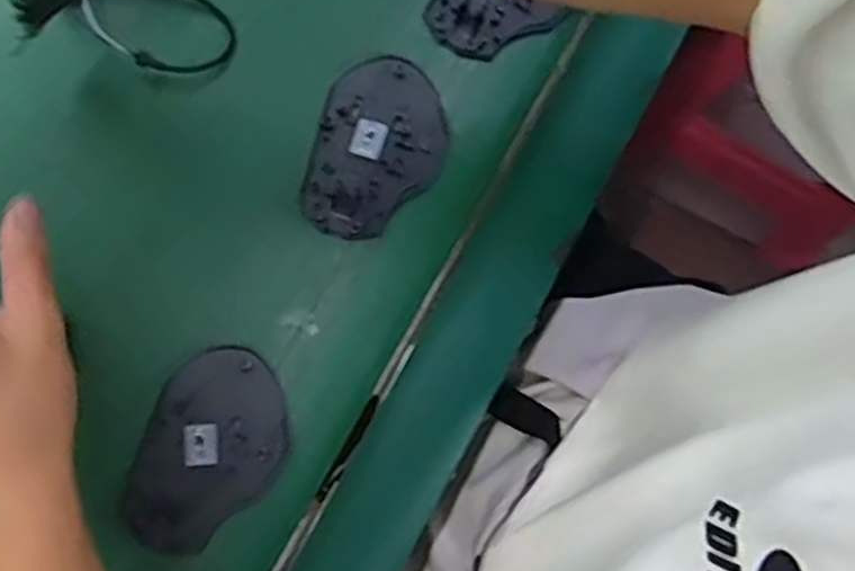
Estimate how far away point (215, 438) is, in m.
0.430
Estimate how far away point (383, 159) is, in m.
0.465
